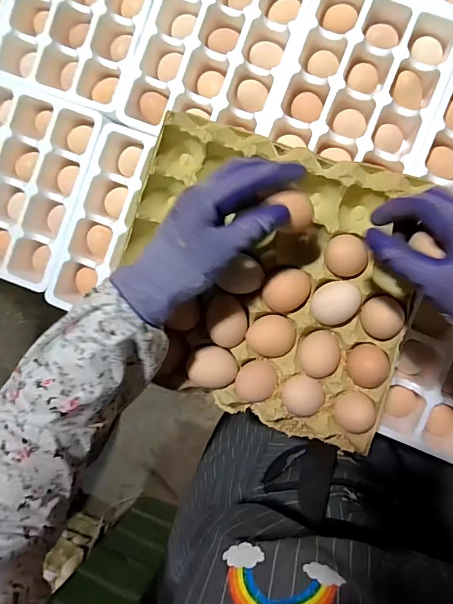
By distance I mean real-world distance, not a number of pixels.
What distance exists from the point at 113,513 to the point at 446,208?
5.097 feet

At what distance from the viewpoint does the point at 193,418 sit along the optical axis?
1.570 metres

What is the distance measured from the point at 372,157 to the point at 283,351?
0.256 meters

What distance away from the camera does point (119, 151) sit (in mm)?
526

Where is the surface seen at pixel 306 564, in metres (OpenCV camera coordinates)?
(0.048, 0.145, 0.232)

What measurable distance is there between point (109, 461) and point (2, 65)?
131.6 cm

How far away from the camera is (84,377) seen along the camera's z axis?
305 millimetres

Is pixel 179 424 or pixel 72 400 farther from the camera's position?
pixel 179 424

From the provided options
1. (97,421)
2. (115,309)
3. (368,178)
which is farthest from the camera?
(368,178)

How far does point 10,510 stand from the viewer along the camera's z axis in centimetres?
29.9

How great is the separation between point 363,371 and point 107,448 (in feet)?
4.395

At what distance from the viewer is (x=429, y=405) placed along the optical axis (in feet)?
1.452

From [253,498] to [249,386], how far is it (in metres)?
0.113

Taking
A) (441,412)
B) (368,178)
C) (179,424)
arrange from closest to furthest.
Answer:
1. (368,178)
2. (441,412)
3. (179,424)

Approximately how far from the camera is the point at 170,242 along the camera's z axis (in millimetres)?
284

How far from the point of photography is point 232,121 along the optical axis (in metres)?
0.470

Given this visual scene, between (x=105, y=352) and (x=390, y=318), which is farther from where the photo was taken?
(x=390, y=318)

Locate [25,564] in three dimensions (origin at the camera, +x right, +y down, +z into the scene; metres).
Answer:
(-0.125, 0.165, 0.294)

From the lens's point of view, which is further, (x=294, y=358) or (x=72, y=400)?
(x=294, y=358)

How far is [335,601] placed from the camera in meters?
0.212

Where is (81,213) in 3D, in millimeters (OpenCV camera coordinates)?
(-183, -120, 520)

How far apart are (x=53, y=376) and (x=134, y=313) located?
0.226 ft

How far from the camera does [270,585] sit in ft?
0.728
